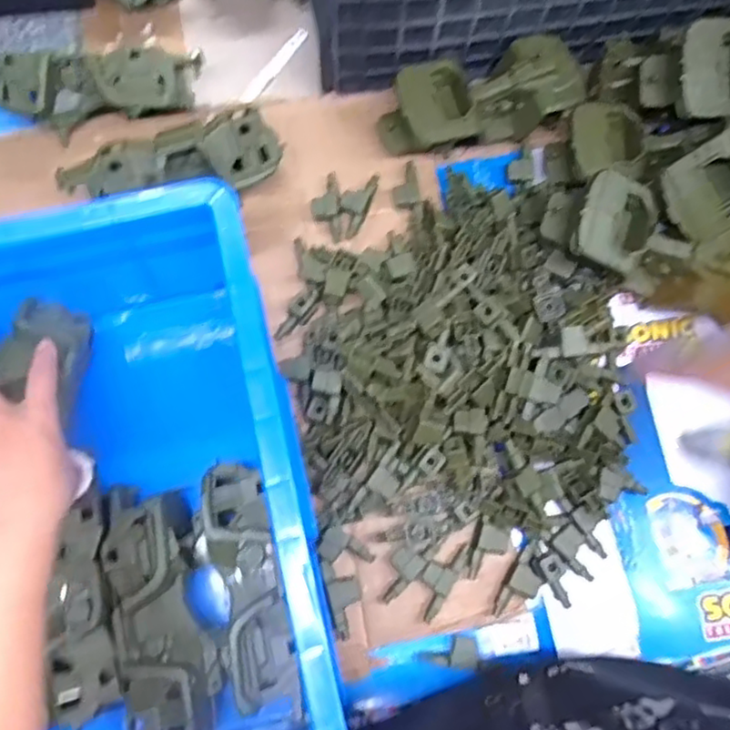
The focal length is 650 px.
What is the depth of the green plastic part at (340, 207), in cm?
61.0
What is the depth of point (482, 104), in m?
0.57
